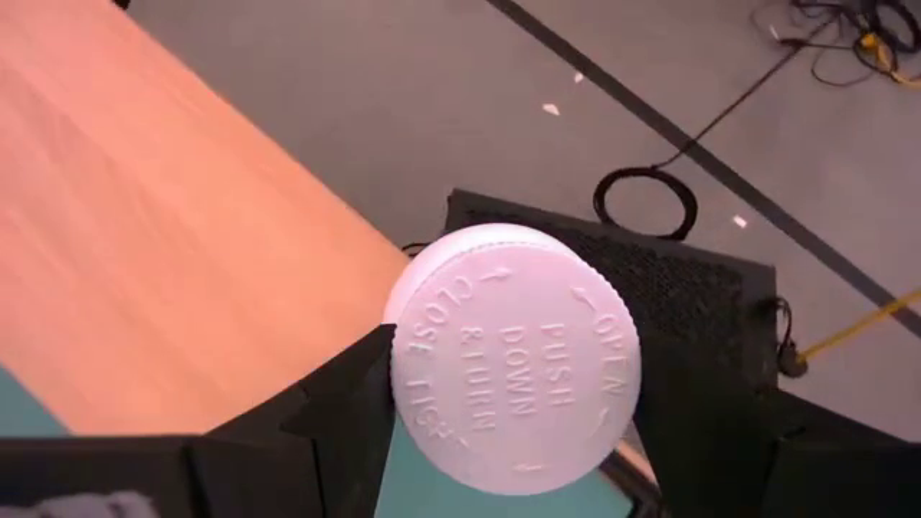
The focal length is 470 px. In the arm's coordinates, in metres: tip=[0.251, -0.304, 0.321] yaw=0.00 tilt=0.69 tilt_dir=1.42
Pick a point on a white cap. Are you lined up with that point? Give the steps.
White cap: at (515, 360)
Where the gripper would land if lowered straight down: (507, 339)
Offset right in the image ≈ -0.001 m
Offset up in the image ≈ -0.006 m
Image right, in the arm's axes = (cos(yaw), sin(yaw)) = (cos(0.00), sin(0.00)) = (1.000, 0.000)
Image up, in the arm's axes = (-sin(yaw), cos(yaw)) = (0.000, 1.000)
Move = offset right × image right + offset up × image up = -0.001 × (1.000, 0.000) + (-0.006) × (0.000, 1.000) = (-0.001, -0.006) m
Target = tip + move = (0.251, -0.304) + (-0.001, -0.006) = (0.250, -0.310) m
Distance to move = √((-0.001)² + (-0.006)²) = 0.006 m
Lined up (within 0.02 m)? 0.006 < 0.02, so yes
